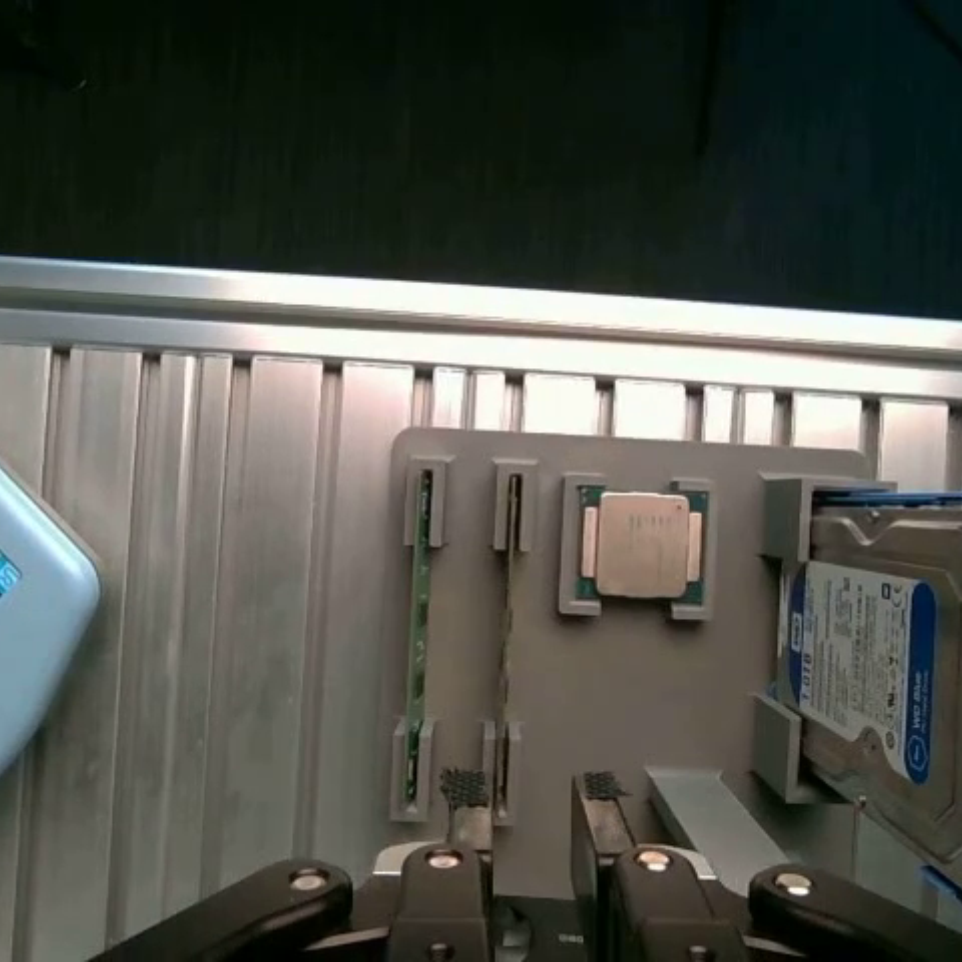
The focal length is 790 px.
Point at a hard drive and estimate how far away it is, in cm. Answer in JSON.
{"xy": [944, 722], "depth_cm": 21.6}
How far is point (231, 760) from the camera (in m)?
0.341
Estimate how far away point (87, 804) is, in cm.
34.0
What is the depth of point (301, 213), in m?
1.185
